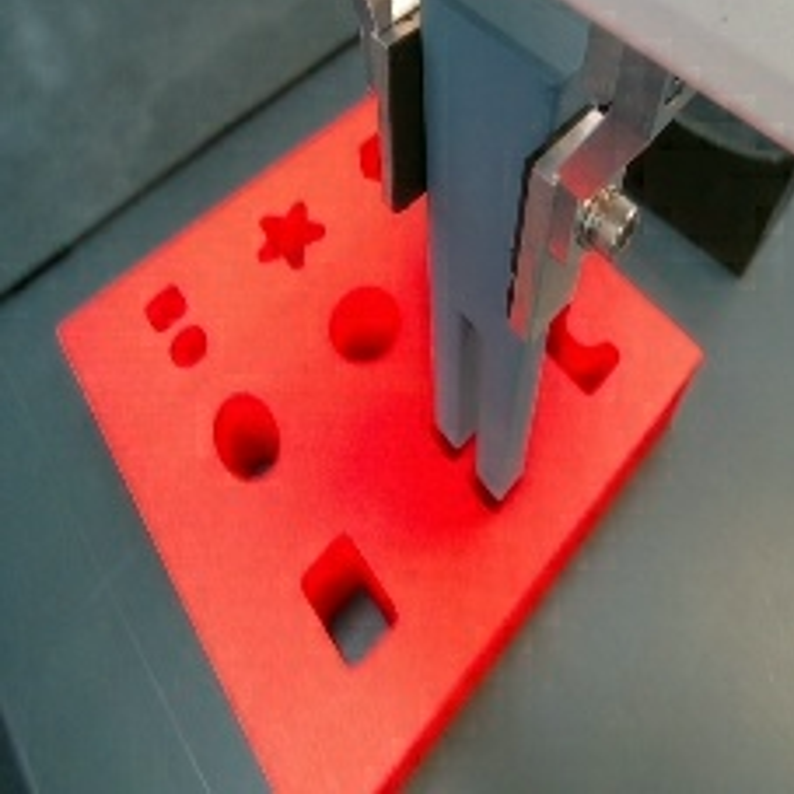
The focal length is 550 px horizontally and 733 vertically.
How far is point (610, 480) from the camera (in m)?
0.237
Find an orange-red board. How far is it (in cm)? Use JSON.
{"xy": [267, 417], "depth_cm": 26.1}
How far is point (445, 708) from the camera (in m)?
0.211
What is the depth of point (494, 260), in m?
0.160
